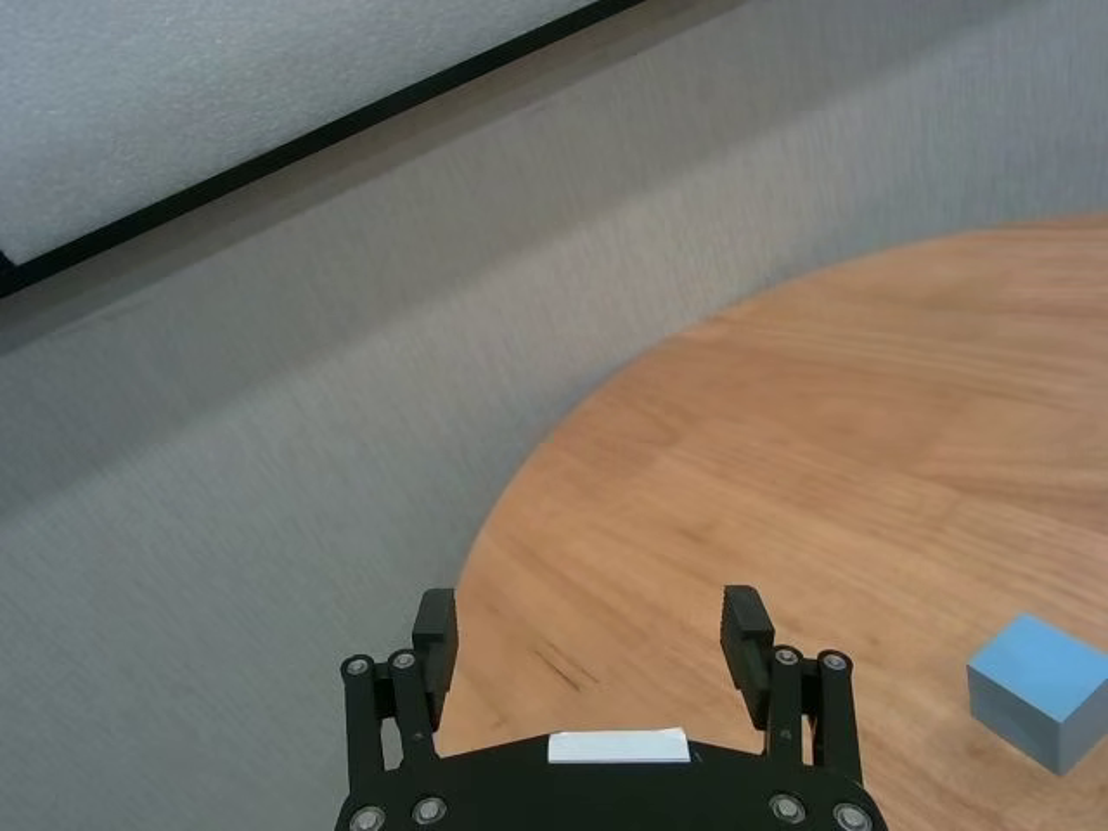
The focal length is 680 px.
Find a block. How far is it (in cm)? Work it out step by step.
Location: (1036, 679)
Edge pixels: (1009, 740), (1077, 639)
Apparent span = √((1077 − 1009)² + (740 − 639)²) = 122 px
Actual span ≈ 4.0 cm
Depth = focal length × actual span / apparent span = 680 × 4.0 / 122 = 22.3 cm
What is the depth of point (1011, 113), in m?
0.600
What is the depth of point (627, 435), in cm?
46.9
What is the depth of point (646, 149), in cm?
49.6
